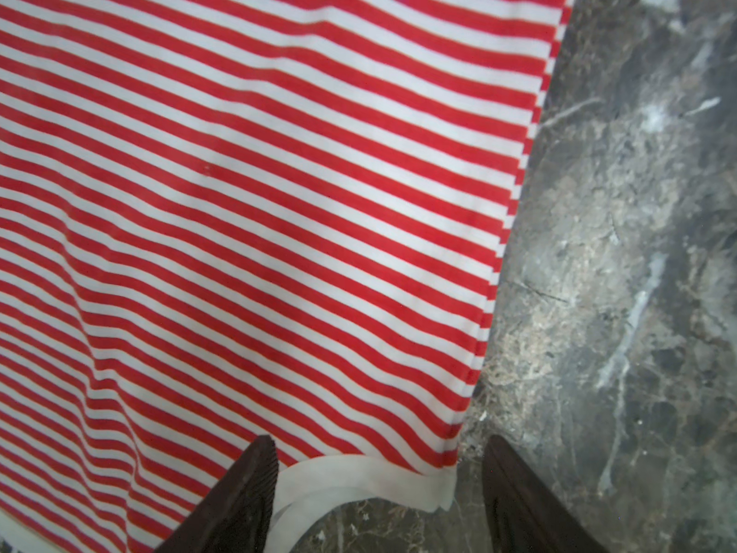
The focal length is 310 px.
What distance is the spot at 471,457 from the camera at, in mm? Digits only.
118
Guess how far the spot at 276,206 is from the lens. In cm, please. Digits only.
12.5
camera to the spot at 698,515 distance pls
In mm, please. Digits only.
103
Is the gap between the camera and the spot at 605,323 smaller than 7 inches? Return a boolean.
True
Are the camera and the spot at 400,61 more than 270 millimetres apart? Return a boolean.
False
